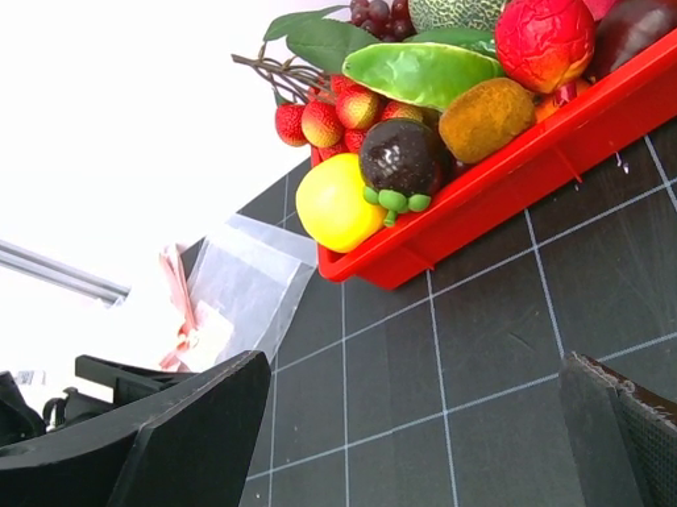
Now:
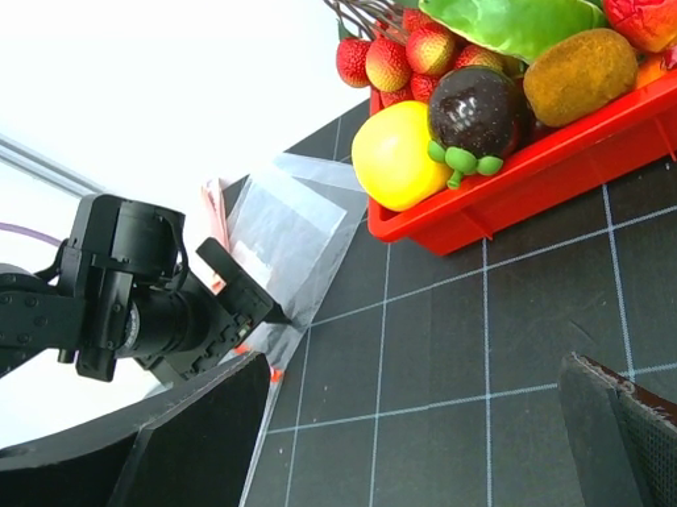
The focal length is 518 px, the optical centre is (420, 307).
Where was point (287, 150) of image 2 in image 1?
[240, 211]
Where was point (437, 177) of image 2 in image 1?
[375, 218]
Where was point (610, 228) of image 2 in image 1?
[535, 247]
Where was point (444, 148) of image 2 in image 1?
[377, 191]
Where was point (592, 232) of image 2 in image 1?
[520, 252]
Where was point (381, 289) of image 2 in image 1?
[338, 328]
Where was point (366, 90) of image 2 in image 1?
[306, 148]
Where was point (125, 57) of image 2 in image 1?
[75, 138]
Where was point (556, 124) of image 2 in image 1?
[472, 161]
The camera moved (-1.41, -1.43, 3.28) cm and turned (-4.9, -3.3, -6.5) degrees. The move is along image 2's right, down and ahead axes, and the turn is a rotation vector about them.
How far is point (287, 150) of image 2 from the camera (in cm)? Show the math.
In image 1: (240, 211)
Lens distortion: small
Without the rotation = (240, 211) rotated by (4.9, 3.3, 6.5) degrees = (284, 148)
Shift in x = 284 − 287 = -3 px, too small to triangulate
Depth by eye ≈ 72.6 cm
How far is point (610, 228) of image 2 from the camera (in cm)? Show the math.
In image 1: (535, 247)
Lens distortion: small
Without the rotation = (535, 247) rotated by (4.9, 3.3, 6.5) degrees = (577, 216)
Shift in x = 577 − 610 = -33 px
Pixels from centre = 577 − 420 = 157 px
Depth = (focal length × move right − pixels from centre × move ahead) ÷ shift = (518 × (-1.41) − 157 × 3.28) ÷ (-33) = (-730.38 − 514.96) ÷ (-33) = -1245.34 ÷ (-33) = 37.7 cm
